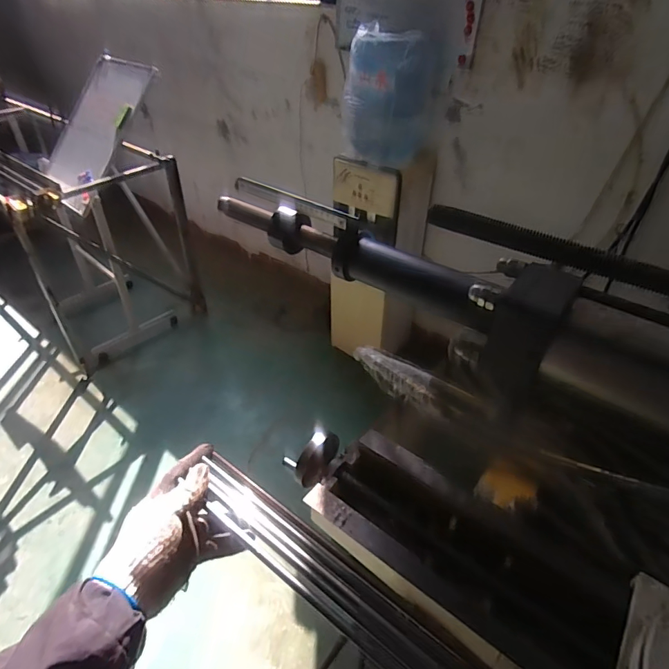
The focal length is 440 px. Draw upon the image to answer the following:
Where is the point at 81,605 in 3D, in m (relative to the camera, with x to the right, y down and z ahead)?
(-0.218, 0.233, 0.382)

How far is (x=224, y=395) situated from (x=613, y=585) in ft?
5.168

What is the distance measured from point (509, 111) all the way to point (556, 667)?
1.659 metres

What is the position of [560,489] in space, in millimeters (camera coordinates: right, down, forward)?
(599, 412, 1176)

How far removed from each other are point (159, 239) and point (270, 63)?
3.426ft

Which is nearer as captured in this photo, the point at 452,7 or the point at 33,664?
the point at 33,664

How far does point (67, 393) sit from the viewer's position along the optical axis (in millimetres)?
2054

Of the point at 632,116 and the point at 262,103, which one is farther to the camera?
the point at 262,103

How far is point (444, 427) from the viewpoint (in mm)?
1255

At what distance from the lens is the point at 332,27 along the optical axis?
1.867 meters

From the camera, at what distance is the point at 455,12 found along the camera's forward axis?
4.999 feet

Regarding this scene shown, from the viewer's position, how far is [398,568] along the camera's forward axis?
3.083 ft

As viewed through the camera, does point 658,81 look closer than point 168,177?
Yes

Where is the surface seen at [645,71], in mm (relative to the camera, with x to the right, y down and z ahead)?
(939, -794, 1339)

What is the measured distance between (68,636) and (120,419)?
1.761 metres

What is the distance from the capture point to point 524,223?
1.772 metres

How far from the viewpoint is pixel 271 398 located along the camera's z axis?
2052 millimetres

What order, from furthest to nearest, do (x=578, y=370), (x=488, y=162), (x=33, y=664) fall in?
(x=488, y=162) → (x=578, y=370) → (x=33, y=664)

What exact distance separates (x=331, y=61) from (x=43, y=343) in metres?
2.019

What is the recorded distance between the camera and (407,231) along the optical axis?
1850 mm

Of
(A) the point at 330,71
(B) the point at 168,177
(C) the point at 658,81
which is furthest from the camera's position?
(B) the point at 168,177

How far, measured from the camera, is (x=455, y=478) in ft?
3.996

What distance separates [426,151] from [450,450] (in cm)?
120.8
